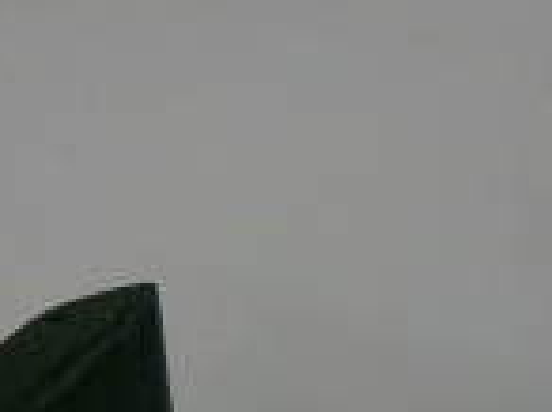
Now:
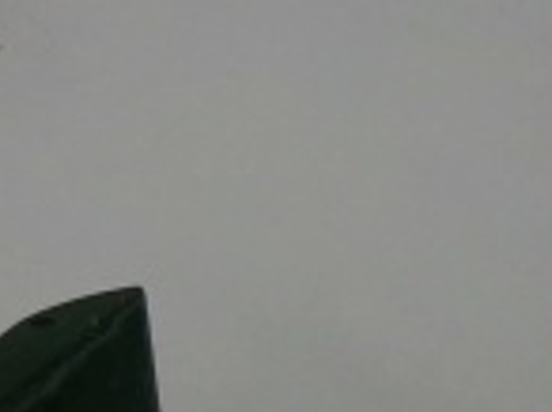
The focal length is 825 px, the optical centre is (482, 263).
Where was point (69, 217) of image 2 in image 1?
out of view
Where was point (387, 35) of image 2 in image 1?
[336, 129]
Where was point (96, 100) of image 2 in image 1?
out of view
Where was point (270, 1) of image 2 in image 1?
[194, 100]
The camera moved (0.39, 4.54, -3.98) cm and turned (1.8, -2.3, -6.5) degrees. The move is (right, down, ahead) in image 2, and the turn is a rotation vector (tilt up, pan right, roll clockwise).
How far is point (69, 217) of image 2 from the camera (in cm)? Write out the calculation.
Same point in image 1: out of view, so can't triangulate
Depth ≈ 23.7 cm
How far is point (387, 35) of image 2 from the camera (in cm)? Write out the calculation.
Same point in image 1: (336, 129)
Lens distortion: small
Without the rotation = (336, 129) rotated by (-1.8, 2.3, 6.5) degrees = (385, 143)
Disparity in y = 143 - 35 = 108 px
Pixels from centre = 143 - 263 = -120 px
Depth = (focal length × move down - pixels from centre × move ahead) / disparity = (825 × 4.54 - (-120) × (-3.98)) / 108 = (3745.5 - 477.6) / 108 = 3267.9 / 108 = 30.3 cm
